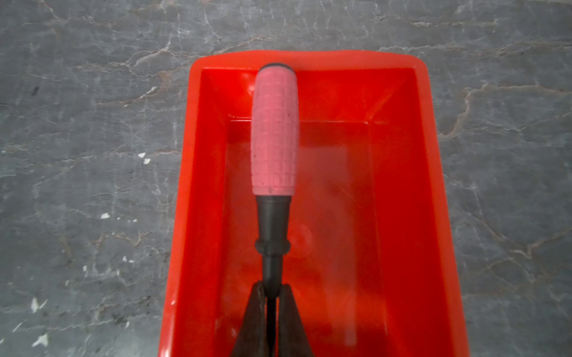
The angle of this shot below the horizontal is 78°.
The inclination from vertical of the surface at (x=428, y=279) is 1°.
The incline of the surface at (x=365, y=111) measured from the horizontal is 88°.
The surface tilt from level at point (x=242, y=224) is 1°.
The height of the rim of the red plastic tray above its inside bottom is 2.3 inches.
